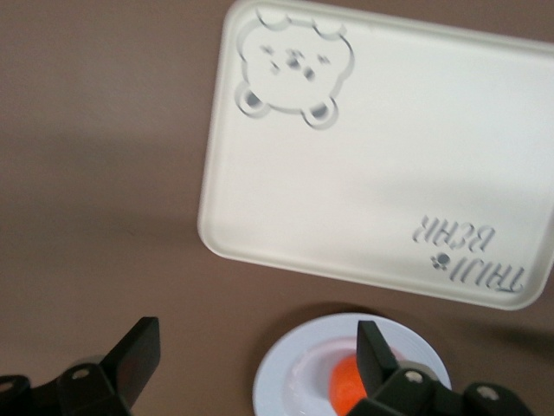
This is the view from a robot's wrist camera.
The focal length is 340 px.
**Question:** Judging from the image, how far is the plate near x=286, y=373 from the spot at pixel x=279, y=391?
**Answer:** 0.024 metres

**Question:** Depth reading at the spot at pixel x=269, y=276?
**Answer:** 0.388 metres

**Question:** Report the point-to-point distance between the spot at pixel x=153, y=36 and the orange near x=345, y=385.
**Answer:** 0.416 metres

